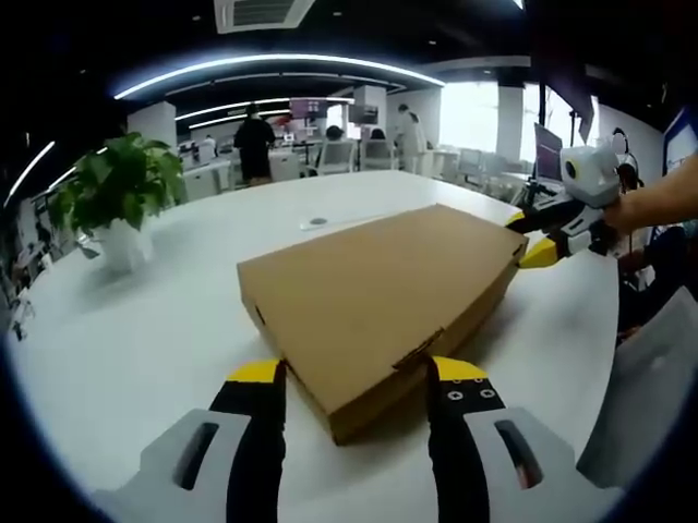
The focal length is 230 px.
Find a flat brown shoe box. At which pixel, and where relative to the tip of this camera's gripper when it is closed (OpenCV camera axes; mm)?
(382, 294), offset (18, -28, 20)

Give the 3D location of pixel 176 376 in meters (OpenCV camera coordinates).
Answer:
(-0.192, 0.123, 0.163)

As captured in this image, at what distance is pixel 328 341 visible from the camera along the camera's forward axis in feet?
0.368

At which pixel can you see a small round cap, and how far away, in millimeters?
[317, 222], 513 millimeters

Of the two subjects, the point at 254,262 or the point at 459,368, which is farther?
the point at 254,262

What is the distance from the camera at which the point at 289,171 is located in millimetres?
2820

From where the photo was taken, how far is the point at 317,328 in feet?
0.392

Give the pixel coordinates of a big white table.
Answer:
(164,327)

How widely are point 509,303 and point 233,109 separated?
731.9cm

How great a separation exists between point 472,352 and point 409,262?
130 mm

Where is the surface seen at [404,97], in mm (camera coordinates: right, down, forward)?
(1327, -4669, 5338)

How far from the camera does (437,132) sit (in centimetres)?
488.1

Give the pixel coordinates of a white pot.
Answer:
[125, 248]

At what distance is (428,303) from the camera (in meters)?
0.137

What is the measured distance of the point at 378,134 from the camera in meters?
2.951

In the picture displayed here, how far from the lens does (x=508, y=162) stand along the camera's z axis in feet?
11.428

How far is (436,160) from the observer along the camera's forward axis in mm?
4257

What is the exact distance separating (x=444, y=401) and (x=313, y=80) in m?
6.445

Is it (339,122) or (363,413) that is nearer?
(363,413)

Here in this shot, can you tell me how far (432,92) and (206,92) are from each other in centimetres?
563.7

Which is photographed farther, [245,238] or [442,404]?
[245,238]
